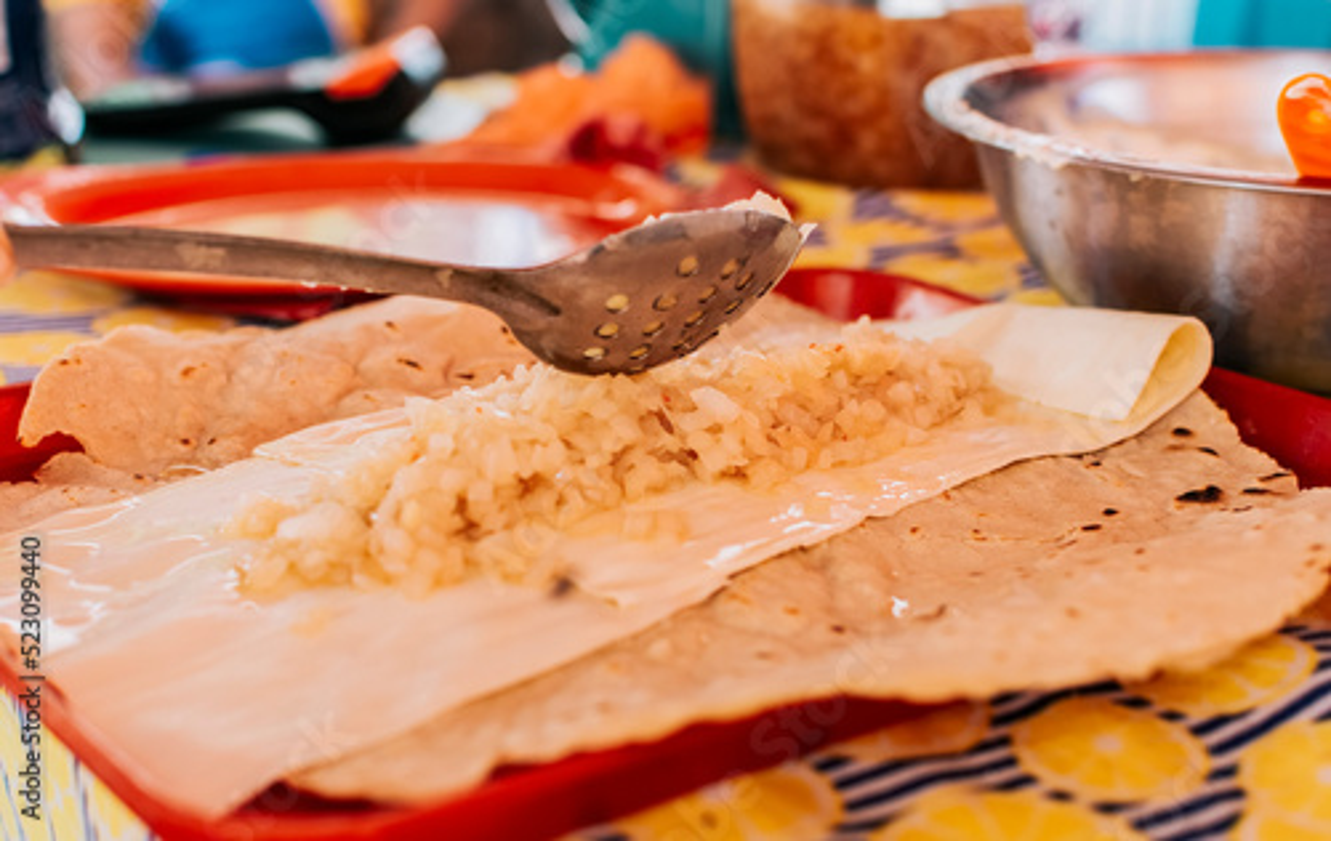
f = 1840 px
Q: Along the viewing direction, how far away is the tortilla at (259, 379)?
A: As far as I can tell, the tortilla at (259, 379) is 0.624 metres from the camera.
